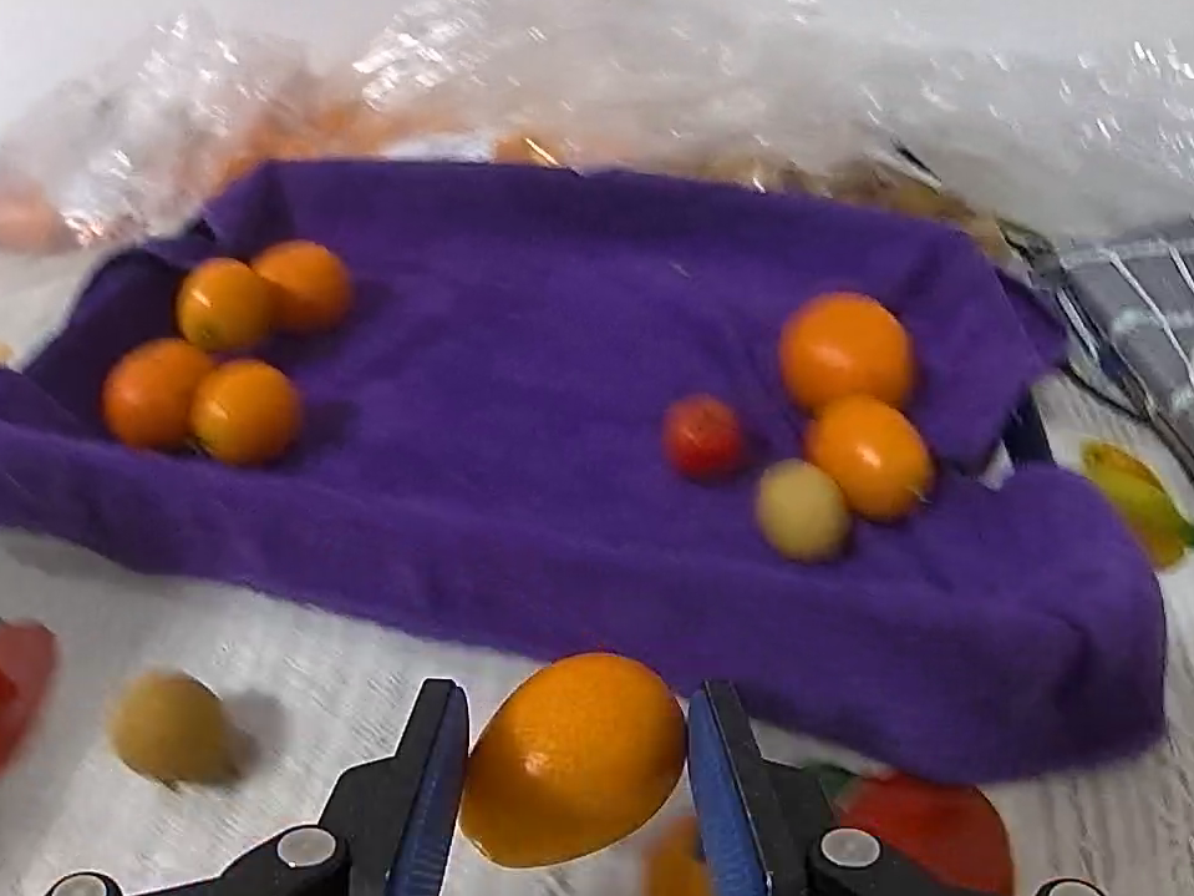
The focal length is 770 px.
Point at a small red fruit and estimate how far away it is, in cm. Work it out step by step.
Position in the image: (702, 433)
Opposite edges: (704, 395), (704, 479)
Size in pixels = 479 - 395 = 84 px
True size ≈ 2.3 cm
Distance from the camera = focal length · true size / size in pixels = 770 · 2.3 / 84 = 21.1 cm
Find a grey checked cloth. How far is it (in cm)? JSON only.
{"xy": [1138, 298], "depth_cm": 24.6}
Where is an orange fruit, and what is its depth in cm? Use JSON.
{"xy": [578, 759], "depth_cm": 11.5}
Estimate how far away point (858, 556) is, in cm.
19.1
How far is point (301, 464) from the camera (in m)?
0.22
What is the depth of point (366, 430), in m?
0.23
